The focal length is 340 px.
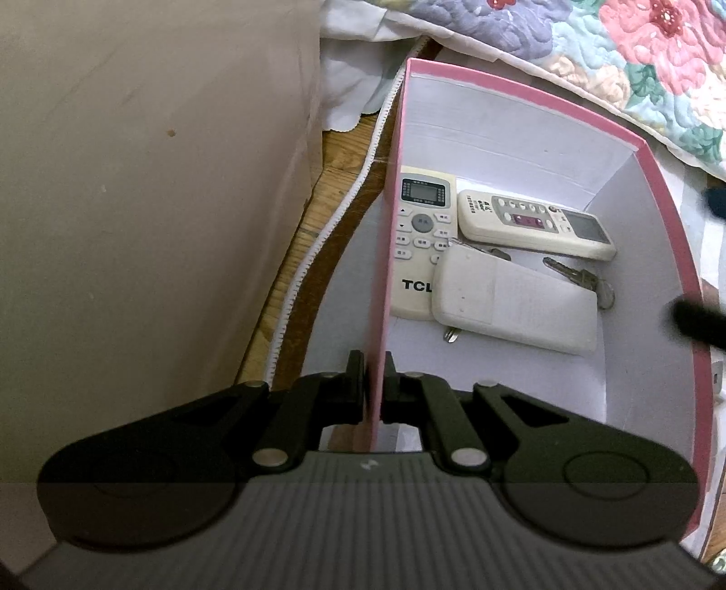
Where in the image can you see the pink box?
(671, 253)

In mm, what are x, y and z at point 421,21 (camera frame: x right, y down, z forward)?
(37, -185, 190)

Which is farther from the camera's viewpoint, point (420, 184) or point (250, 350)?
point (420, 184)

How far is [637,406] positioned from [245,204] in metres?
0.283

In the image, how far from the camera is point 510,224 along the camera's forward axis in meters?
0.235

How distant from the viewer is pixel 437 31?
0.199m

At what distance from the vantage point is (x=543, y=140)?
22.0 centimetres

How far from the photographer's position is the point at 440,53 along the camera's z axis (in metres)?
0.250

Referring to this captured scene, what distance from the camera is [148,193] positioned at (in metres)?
0.085

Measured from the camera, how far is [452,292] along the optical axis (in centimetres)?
20.4

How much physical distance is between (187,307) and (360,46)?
0.767 feet

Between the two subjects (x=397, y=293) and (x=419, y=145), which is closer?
(x=397, y=293)

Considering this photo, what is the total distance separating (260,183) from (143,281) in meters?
0.086

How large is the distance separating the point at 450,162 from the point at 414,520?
25.9cm

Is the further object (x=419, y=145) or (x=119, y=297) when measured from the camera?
(x=419, y=145)

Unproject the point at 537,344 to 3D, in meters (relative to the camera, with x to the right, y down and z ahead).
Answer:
(0.114, 0.043, 0.209)

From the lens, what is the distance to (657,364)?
16.8 centimetres

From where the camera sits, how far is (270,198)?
17.9 centimetres
